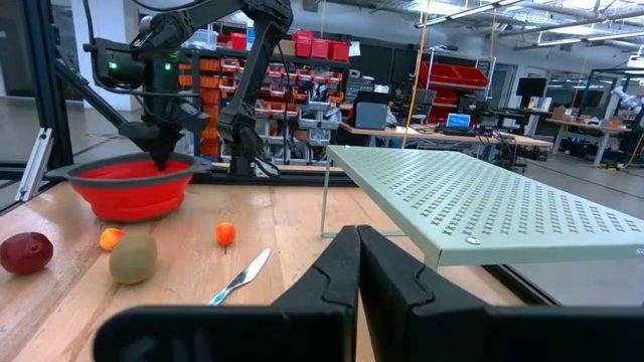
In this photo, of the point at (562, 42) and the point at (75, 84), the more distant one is the point at (562, 42).
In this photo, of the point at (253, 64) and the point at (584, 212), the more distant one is the point at (253, 64).
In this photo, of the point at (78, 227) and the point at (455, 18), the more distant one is the point at (455, 18).
